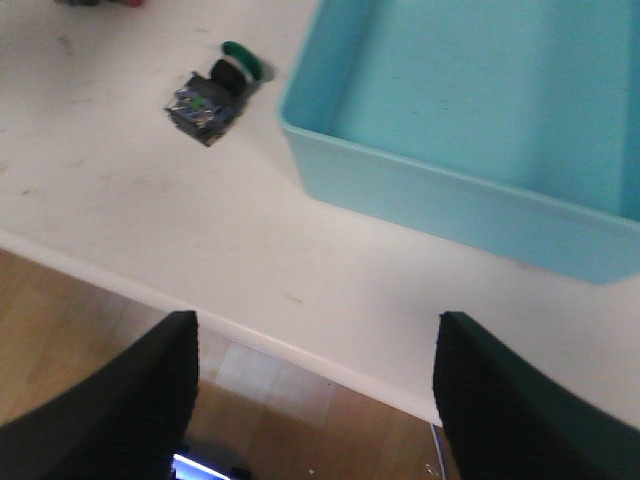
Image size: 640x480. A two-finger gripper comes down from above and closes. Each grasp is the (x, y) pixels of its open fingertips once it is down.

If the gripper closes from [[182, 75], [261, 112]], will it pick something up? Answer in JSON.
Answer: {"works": true}

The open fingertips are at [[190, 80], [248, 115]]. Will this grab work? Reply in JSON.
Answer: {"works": true}

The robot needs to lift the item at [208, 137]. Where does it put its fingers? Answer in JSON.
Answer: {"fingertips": [[180, 83], [251, 120]]}

